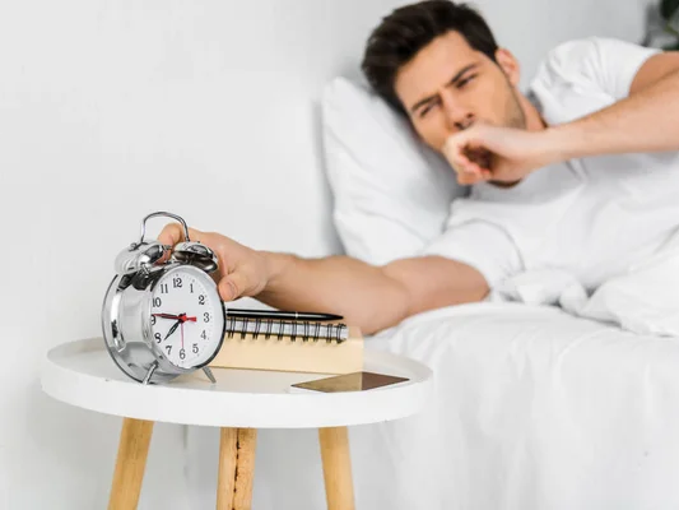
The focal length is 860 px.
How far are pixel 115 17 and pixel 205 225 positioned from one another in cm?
34

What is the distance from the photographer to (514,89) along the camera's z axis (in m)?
1.64

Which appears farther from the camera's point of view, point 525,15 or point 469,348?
point 525,15

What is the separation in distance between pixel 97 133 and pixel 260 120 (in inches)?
13.1

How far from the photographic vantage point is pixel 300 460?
1293mm

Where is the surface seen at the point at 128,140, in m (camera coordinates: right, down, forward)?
(-0.31, -0.17, 1.27)

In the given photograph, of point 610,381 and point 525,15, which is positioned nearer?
point 610,381

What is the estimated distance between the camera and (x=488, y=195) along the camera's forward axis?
1.66 m

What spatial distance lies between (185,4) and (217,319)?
2.16ft

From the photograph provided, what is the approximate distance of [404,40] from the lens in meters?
1.59

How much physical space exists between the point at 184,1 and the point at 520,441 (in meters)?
0.83

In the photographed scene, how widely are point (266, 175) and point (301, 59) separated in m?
0.24

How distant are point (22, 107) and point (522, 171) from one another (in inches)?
29.7

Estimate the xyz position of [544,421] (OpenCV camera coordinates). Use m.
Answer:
(0.26, 0.21, 1.10)

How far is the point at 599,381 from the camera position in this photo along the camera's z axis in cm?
106

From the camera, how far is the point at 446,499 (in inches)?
46.1

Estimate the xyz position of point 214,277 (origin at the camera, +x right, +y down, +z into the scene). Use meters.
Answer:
(-0.14, 0.03, 0.99)

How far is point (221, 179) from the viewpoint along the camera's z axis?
4.64 feet

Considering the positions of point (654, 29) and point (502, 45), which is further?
point (654, 29)

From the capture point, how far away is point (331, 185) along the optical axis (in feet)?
5.20

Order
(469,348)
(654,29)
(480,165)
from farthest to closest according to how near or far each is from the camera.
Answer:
(654,29) → (480,165) → (469,348)

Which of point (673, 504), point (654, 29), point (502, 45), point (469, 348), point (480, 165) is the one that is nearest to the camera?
point (673, 504)

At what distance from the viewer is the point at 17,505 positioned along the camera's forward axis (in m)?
1.18
